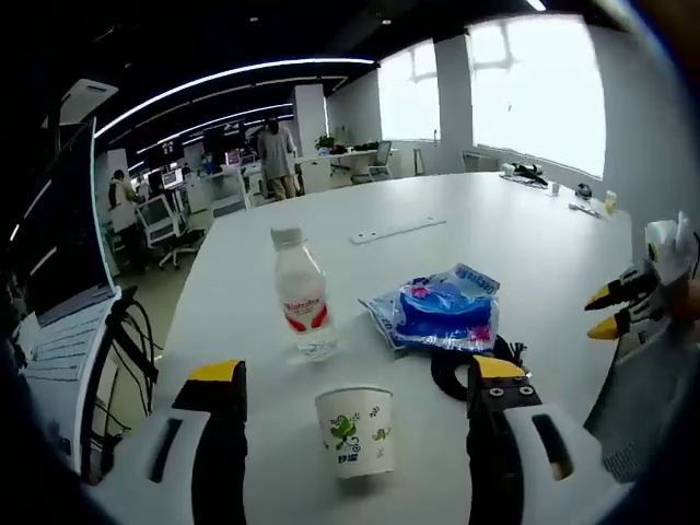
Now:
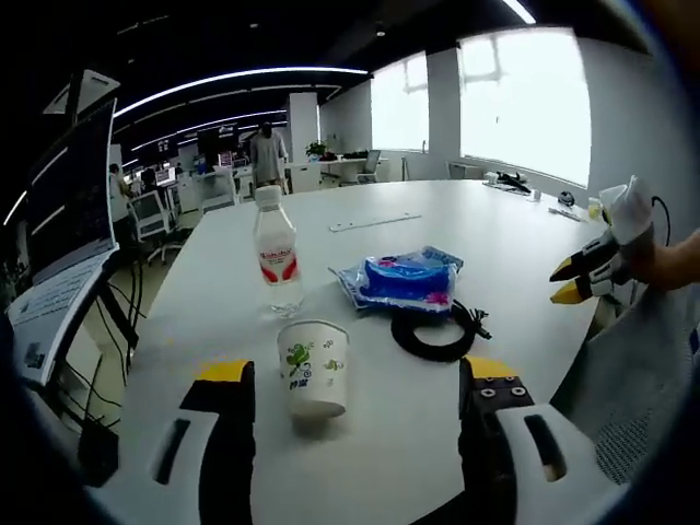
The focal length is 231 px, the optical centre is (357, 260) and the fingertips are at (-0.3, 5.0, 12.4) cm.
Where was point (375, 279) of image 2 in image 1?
[412, 314]
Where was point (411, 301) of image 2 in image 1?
[453, 340]
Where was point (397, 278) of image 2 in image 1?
[436, 313]
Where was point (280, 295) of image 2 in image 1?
[309, 340]
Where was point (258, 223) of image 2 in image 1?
[279, 263]
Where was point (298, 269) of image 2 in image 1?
[328, 314]
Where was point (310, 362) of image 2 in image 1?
[357, 436]
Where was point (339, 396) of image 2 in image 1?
[389, 463]
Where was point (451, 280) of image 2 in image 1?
[493, 314]
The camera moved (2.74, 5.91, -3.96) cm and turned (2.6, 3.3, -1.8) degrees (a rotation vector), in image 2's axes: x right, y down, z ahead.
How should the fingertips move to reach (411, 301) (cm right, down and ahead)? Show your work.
Match in image 1: (453, 340)
Lens distortion: too large to triangulate
Depth by eye: about 29.6 cm
Right of the camera: about 7.2 cm
Down from the camera: about 5.4 cm
Offset = (right, down, depth) - fingertips = (7.2, 5.4, 29.6) - (-0.3, 5.0, 12.4) = (7.5, 0.4, 17.2) cm
Would closing now pinch that exact spot? no
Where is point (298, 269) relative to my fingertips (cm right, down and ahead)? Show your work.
Match in image 1: (328, 314)
Lens distortion: small
With the camera's turn undone = (328, 314) rotated by (-2.6, -3.3, 1.8) degrees = (312, 325)
Shift in y = 325 - 269 = 56 px
Pixels from centre = 325 - 260 = 65 px
Depth = (focal length * move down - pixels from centre * move ahead) / shift = (231 * 5.91 - 65 * (-3.96)) / 56 = (1365.21 - (-257.4)) / 56 = 1622.61 / 56 = 29.0 cm
Right of the camera: about -7.6 cm
Down from the camera: about 1.2 cm
Offset = (right, down, depth) - fingertips = (-7.6, 1.2, 29.0) - (-0.3, 5.0, 12.4) = (-7.3, -3.8, 16.6) cm
Would closing now pinch that exact spot? no
